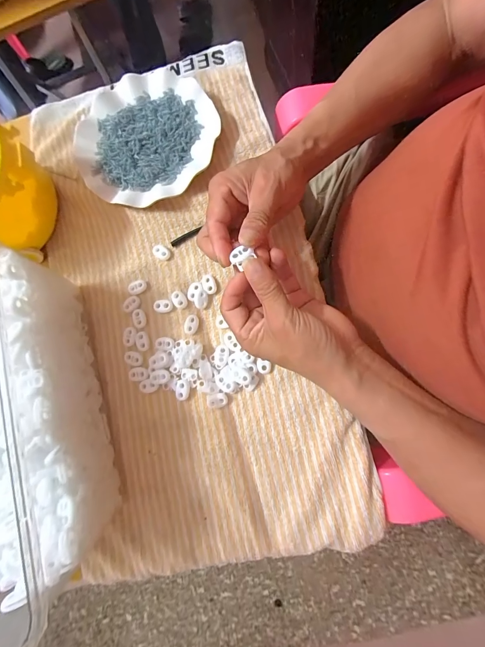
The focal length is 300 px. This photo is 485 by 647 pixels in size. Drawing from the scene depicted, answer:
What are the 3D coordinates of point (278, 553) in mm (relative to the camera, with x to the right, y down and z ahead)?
(35, 221, 317)

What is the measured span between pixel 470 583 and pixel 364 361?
811 millimetres

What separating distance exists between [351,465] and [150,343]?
0.812ft

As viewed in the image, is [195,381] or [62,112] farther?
[62,112]

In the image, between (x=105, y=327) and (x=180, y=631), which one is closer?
(x=105, y=327)

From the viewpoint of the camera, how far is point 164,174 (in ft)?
1.163

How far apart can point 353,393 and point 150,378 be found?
0.705ft

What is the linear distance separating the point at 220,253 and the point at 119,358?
0.199 meters

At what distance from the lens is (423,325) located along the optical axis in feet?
0.807

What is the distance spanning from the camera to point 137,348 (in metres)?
0.350

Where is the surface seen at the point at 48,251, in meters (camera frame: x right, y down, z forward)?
(-0.257, -0.098, 0.388)

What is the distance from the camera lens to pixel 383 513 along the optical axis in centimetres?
29.9

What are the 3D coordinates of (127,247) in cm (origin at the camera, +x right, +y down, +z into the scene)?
(-14.7, -10.0, 37.2)

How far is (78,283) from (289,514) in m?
0.351

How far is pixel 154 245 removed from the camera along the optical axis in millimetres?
364

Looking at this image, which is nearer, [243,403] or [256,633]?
[243,403]

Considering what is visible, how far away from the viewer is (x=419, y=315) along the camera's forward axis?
24.5 centimetres

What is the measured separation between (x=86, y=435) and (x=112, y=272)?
0.606 ft

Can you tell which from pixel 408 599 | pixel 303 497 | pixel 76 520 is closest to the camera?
pixel 76 520

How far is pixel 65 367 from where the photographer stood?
0.299m

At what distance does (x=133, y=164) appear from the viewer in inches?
14.09

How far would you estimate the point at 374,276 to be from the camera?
267mm

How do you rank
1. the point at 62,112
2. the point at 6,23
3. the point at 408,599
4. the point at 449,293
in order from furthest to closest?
1. the point at 408,599
2. the point at 6,23
3. the point at 62,112
4. the point at 449,293
